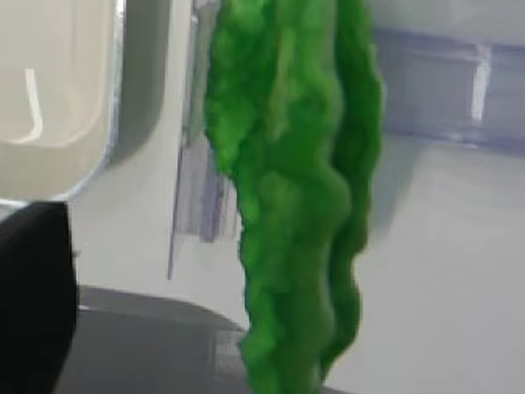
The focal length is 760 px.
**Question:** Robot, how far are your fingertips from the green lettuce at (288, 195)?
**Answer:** 0.010 meters.

